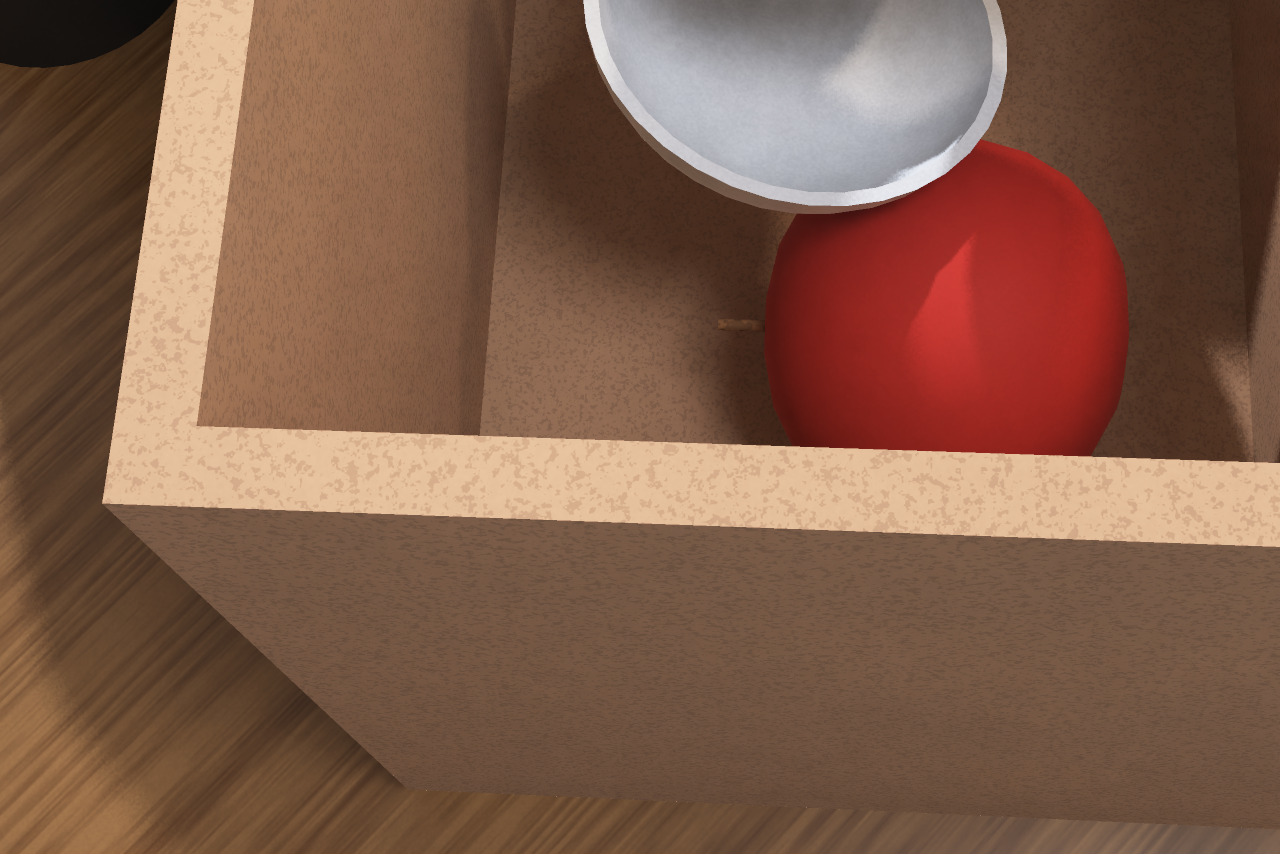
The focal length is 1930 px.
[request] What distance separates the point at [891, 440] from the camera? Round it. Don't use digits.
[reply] fifteen inches
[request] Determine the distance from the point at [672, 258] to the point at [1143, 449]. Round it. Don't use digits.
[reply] five inches
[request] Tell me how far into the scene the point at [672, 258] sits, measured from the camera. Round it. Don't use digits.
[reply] eighteen inches
